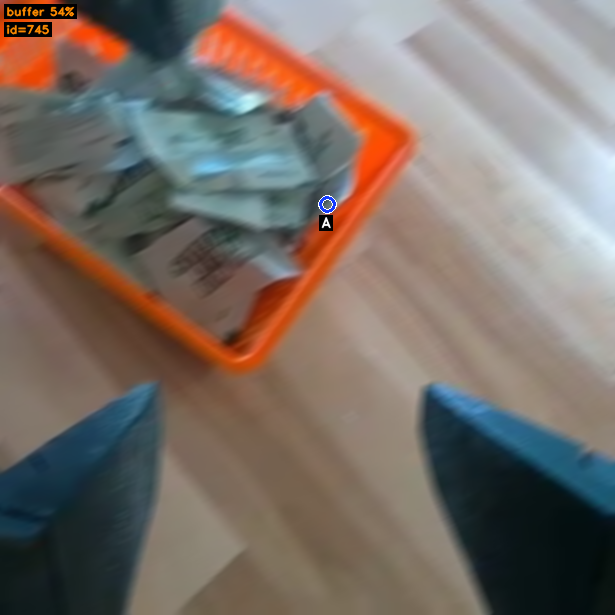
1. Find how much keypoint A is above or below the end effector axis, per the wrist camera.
Up: 20 millimeters
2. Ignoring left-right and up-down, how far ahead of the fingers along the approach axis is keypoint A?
About 108 millimeters
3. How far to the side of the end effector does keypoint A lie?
Right: 19 millimeters
